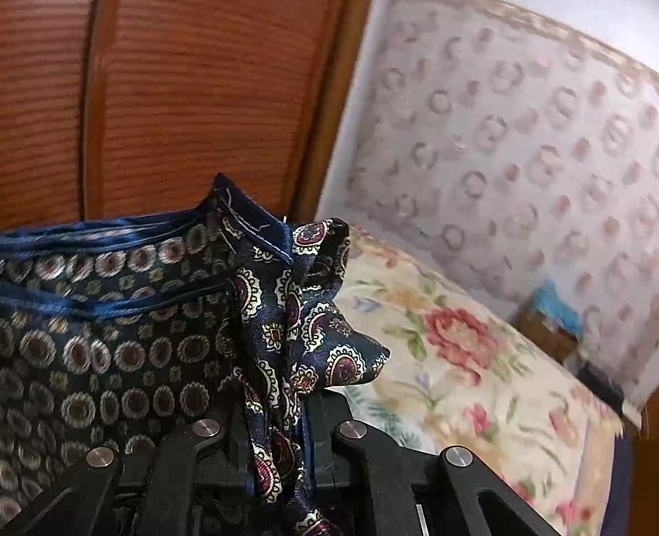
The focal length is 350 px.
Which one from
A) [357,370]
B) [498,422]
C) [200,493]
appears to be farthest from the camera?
[498,422]

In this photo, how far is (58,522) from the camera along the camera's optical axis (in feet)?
0.122

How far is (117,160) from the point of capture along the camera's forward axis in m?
0.645

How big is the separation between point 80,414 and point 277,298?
0.106m

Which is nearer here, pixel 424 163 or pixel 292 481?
pixel 292 481

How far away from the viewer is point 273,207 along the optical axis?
1174 millimetres

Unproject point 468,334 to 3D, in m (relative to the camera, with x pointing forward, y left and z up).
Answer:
(1.016, -0.443, -0.204)

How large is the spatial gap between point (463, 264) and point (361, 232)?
82.8cm

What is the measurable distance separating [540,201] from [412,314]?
1.077m

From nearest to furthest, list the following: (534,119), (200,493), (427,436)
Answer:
(200,493), (427,436), (534,119)

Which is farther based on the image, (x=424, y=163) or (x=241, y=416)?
(x=424, y=163)

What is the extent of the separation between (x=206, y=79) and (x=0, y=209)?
1.895 feet

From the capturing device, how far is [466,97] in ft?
5.197

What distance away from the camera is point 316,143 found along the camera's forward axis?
3.800 feet

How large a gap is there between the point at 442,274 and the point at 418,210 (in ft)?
1.268

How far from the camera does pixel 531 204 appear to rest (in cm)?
154.1

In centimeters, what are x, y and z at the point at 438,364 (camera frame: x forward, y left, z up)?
(86.5, -29.4, -25.1)

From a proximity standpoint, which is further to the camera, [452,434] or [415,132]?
[415,132]

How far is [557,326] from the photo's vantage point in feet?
4.557

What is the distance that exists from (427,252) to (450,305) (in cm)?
87.3

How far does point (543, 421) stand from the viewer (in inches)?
30.52

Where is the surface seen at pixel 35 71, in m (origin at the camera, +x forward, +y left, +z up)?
(0.404, 0.551, 0.398)

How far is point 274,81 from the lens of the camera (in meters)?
0.890
